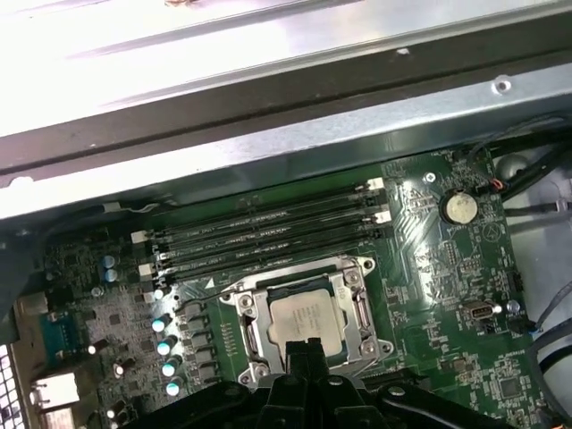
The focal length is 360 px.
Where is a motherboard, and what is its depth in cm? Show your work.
Pixel: (384, 259)
Edges: (48, 360), (521, 283)
Size in pixels = sqrt((521 - 48)^2 + (360 - 283)^2) = 479 px
True size ≈ 30.2 cm
Distance = focal length * true size / size in pixels = 360 * 30.2 / 479 = 22.7 cm
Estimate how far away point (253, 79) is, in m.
0.081
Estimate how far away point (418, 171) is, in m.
0.232
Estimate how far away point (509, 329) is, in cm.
23.1
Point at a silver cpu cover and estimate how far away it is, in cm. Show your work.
Pixel: (282, 306)
Edges: (242, 337), (370, 310)
Size in pixels = sqrt((370 - 242)^2 + (337 - 310)^2) = 131 px
True size ≈ 8.3 cm
Distance = focal length * true size / size in pixels = 360 * 8.3 / 131 = 22.8 cm
